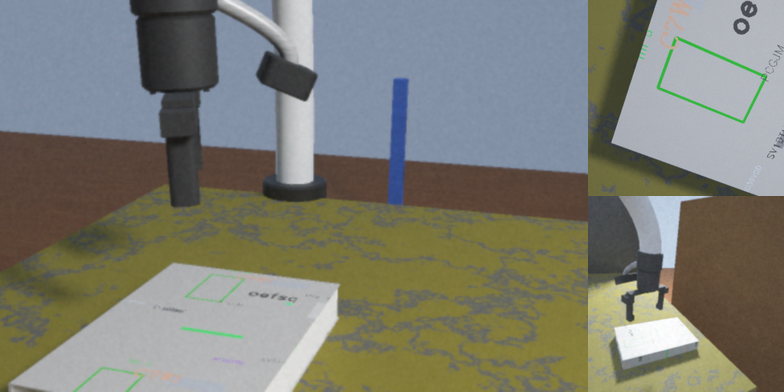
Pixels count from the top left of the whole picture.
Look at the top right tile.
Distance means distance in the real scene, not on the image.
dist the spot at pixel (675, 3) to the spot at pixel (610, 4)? 5.6 cm
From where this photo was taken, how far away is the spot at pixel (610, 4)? 20.3 cm
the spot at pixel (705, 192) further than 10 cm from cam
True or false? true
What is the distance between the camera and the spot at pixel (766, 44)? 16.3 cm
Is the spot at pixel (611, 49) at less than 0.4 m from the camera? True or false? true
